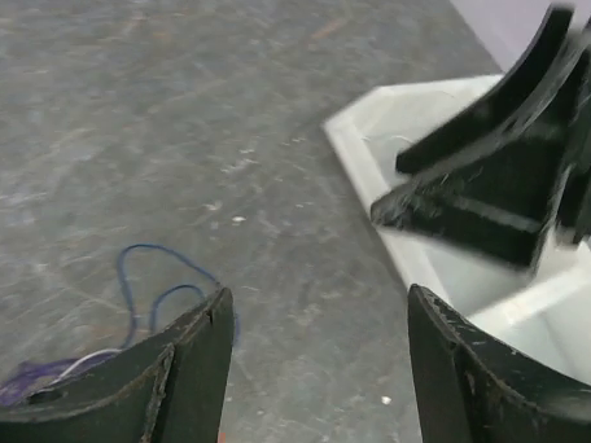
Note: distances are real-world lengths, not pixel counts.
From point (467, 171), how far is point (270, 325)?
0.820 feet

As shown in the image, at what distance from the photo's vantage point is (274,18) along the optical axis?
1.976 ft

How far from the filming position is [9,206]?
394 millimetres

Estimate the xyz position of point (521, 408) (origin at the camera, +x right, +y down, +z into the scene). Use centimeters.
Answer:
(3.0, 2.5, 6.4)

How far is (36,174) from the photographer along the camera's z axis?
41.3 cm

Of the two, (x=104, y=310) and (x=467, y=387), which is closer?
(x=467, y=387)

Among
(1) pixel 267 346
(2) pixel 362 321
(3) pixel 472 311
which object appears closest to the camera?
(1) pixel 267 346

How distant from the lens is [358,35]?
2.121ft

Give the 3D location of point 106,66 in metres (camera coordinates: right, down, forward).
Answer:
(-0.174, -0.143, 0.485)

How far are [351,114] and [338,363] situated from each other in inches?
9.36

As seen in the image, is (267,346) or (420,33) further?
(420,33)

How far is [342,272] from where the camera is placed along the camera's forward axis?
1.548ft

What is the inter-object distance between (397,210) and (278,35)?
415mm

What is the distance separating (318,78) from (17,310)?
38.4 centimetres

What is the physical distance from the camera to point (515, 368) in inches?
3.36

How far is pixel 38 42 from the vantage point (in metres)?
0.471

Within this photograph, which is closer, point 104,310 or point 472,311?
point 104,310

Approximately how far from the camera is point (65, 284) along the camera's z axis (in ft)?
1.251

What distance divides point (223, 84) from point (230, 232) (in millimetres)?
169

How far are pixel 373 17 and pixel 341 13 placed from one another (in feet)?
0.165

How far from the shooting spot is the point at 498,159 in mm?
211

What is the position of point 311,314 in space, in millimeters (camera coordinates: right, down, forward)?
(14, 81, 441)

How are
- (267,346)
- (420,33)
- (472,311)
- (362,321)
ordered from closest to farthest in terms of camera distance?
1. (267,346)
2. (362,321)
3. (472,311)
4. (420,33)
